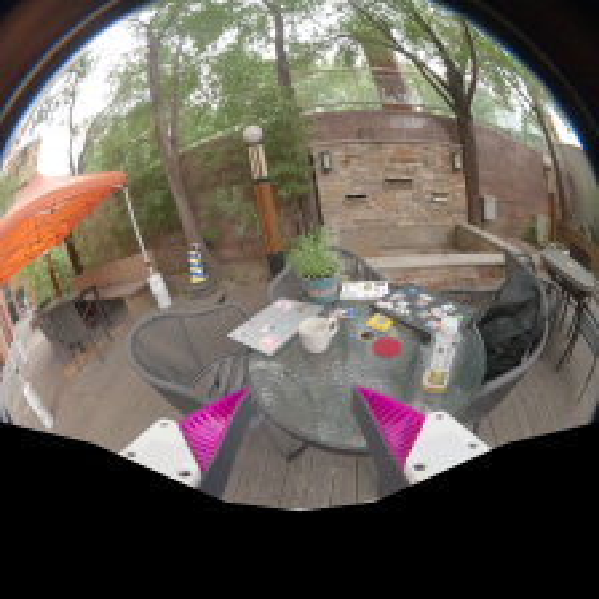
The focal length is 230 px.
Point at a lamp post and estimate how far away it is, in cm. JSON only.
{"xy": [263, 191], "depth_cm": 255.7}
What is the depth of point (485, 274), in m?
1.709
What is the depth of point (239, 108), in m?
2.282
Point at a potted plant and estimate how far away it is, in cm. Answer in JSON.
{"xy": [314, 266], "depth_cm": 90.9}
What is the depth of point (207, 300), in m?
3.015
